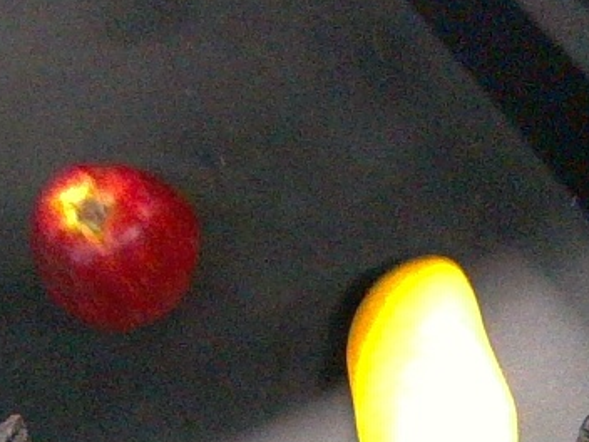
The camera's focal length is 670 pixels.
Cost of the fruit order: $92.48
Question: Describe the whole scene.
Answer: A shiny red fruit that looks like an apple sits on the left of a dark surface. At the lower right is a bright yellow, mango-like object, partly cut off by the bottom edge and strongly lit.

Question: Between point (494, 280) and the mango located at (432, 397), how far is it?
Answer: I'd say 91mm.

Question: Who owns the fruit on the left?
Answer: The photo can't tell.

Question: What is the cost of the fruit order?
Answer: The fruit order costs $92.48.

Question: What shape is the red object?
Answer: Roughly round.

